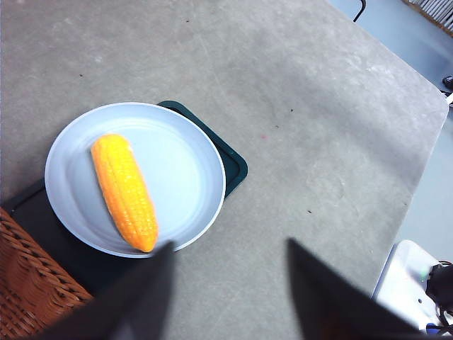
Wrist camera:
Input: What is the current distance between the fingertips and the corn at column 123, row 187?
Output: 250 millimetres
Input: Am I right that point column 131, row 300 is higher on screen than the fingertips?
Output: no
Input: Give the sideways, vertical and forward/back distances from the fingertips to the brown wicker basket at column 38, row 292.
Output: left by 167 millimetres; down by 124 millimetres; forward by 118 millimetres
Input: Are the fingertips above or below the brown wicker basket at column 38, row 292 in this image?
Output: above
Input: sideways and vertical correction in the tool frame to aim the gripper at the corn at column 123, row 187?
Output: left by 117 millimetres; down by 67 millimetres
